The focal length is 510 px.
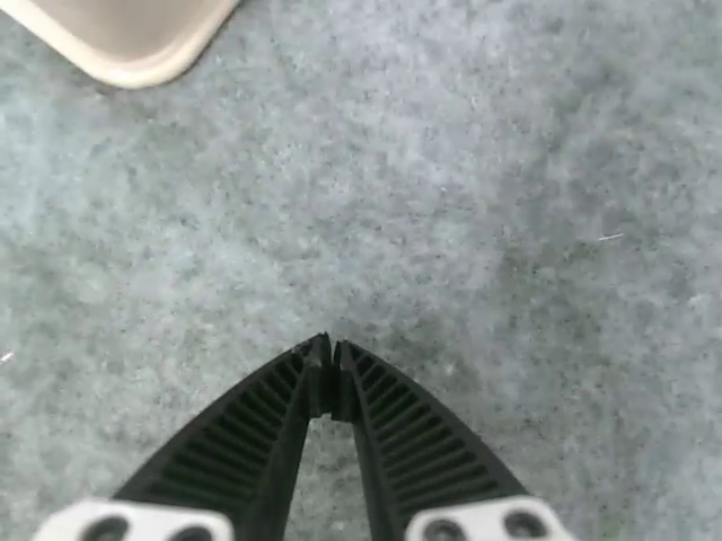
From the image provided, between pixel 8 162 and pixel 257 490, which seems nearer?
pixel 257 490

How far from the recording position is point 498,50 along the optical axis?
137mm

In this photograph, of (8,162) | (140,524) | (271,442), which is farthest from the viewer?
(8,162)

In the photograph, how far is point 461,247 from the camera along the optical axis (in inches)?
5.33

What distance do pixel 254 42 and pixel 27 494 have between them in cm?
12.9

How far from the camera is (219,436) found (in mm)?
91

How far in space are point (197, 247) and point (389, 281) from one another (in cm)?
5.0

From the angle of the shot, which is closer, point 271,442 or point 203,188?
point 271,442

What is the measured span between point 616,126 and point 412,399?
9.4cm

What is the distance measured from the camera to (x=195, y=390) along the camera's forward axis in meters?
0.131

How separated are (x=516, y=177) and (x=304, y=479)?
0.097 m

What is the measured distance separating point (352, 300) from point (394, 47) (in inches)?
2.68

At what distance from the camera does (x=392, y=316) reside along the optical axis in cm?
13.4

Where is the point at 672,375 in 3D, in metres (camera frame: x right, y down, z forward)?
(0.081, 0.028, 0.138)

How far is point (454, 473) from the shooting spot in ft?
0.278

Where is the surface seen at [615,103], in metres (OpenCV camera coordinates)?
(0.066, -0.046, 0.139)

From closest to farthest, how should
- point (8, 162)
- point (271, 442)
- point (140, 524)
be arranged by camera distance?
point (140, 524) → point (271, 442) → point (8, 162)

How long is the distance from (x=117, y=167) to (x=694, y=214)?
0.505ft

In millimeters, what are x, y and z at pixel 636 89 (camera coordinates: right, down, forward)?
(72, -50, 140)

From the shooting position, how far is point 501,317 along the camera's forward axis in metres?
0.135

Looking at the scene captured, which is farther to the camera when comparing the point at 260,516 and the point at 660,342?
the point at 660,342

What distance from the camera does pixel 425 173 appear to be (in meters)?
0.136

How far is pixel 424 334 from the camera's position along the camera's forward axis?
13.4 cm
